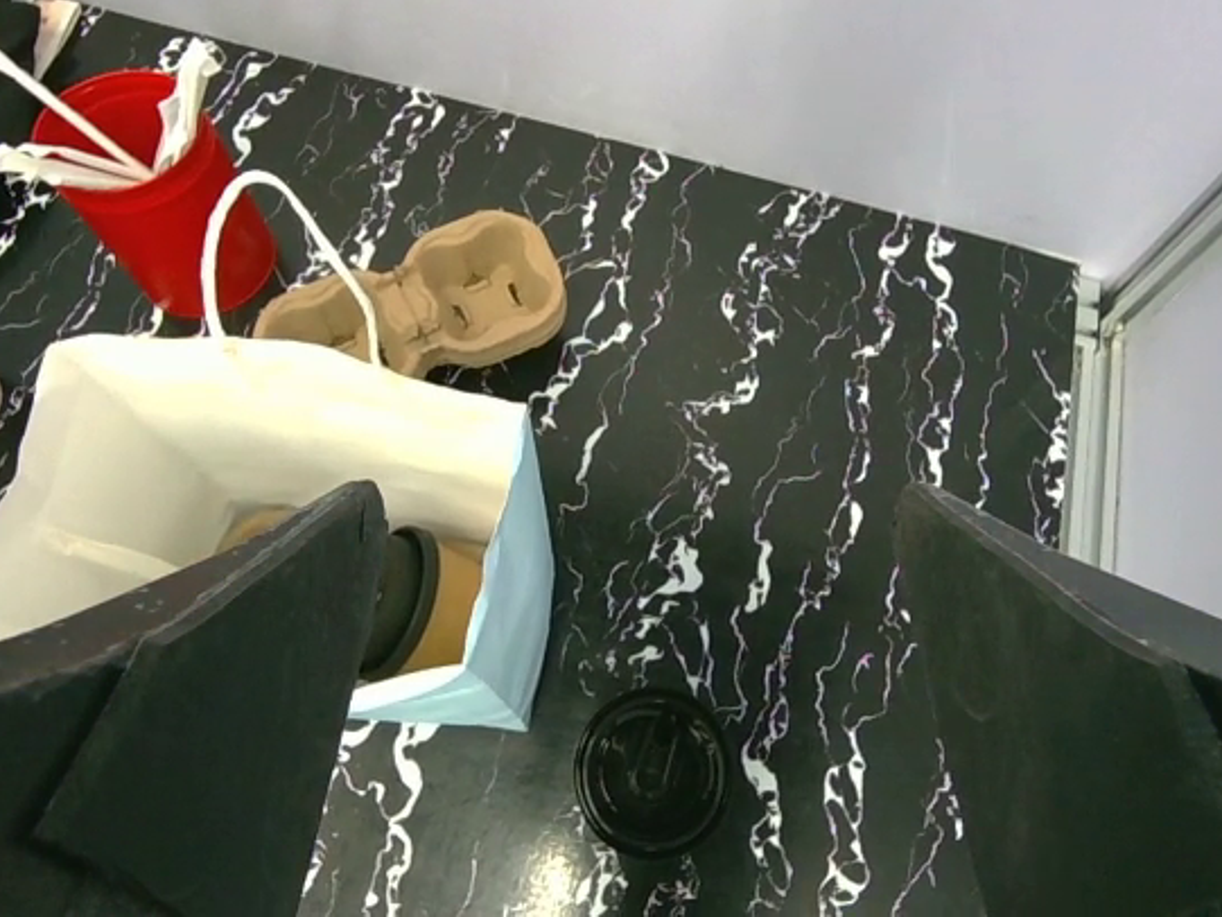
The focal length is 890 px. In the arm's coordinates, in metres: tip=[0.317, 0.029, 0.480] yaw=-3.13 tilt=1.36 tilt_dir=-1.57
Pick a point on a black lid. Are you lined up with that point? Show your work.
Black lid: at (651, 760)
Spot straight below the gripper: (601, 751)
Offset right in the picture: about 0.029 m
Offset up in the picture: about -0.003 m
Picture right, in the arm's axes = (cos(yaw), sin(yaw)) = (cos(-3.13), sin(-3.13)) = (-1.000, -0.012)
Picture up, in the arm's axes = (-sin(yaw), cos(yaw)) = (0.012, -1.000)
Move = offset right * picture right + offset up * picture up = 0.029 * (-1.000, -0.012) + (-0.003) * (0.012, -1.000) = (-0.029, 0.003) m
New position = tip + move = (0.317, 0.029) + (-0.029, 0.003) = (0.288, 0.032) m
Distance to move = sqrt((-0.029)^2 + 0.003^2) = 0.029 m
Lined up (within 0.02 m)? 0.029 >= 0.02, so no
